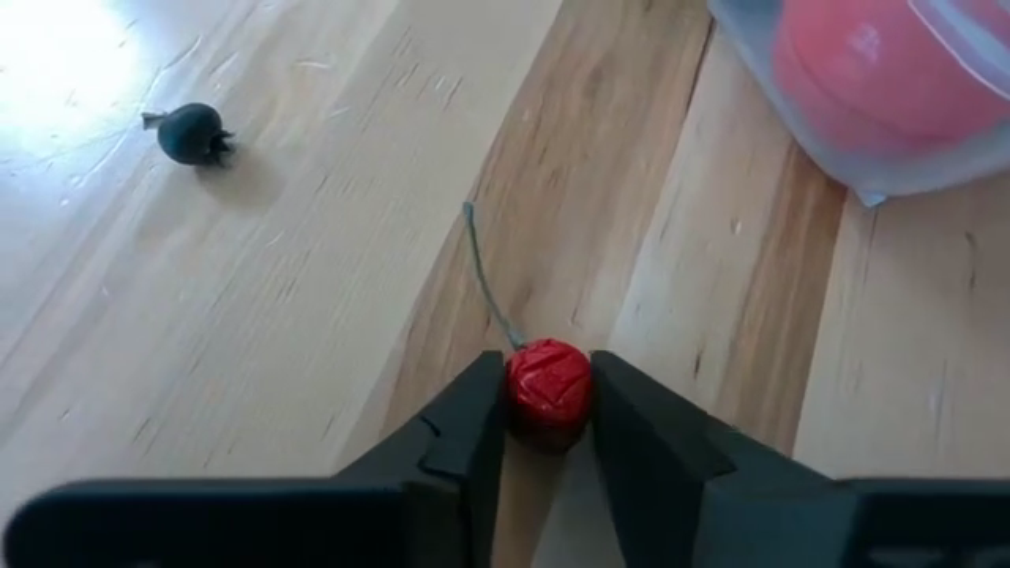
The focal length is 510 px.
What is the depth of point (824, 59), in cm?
10.7
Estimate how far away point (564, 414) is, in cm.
9.6
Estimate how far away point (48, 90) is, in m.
0.135
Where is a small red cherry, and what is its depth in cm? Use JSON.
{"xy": [549, 387], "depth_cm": 9.7}
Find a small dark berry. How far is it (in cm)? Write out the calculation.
Pixel: (193, 133)
Endpoints: (182, 106), (194, 165)
Size in the image = sqrt((194 - 182)^2 + (165 - 106)^2) = 60 px
Real size: about 1.4 cm
Distance from the camera = focal length * real size / size in the image = 510 * 1.4 / 60 = 11.9 cm
